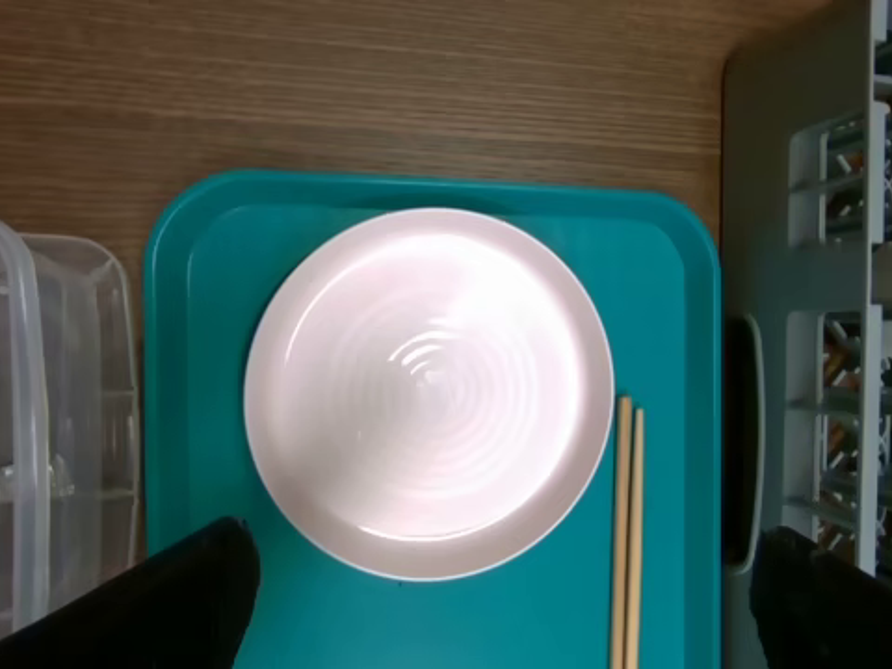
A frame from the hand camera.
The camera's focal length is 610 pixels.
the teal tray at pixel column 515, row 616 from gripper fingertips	10.6 in
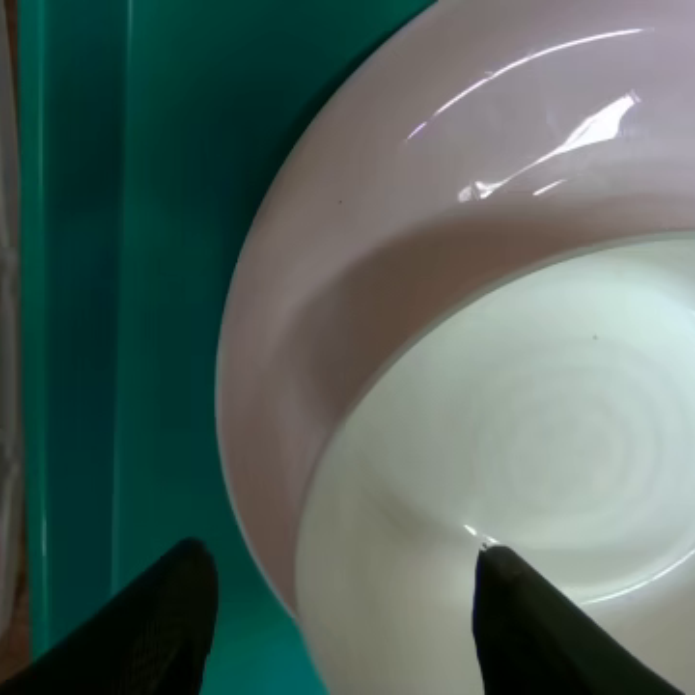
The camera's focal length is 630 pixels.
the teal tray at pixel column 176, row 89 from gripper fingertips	4.0 in
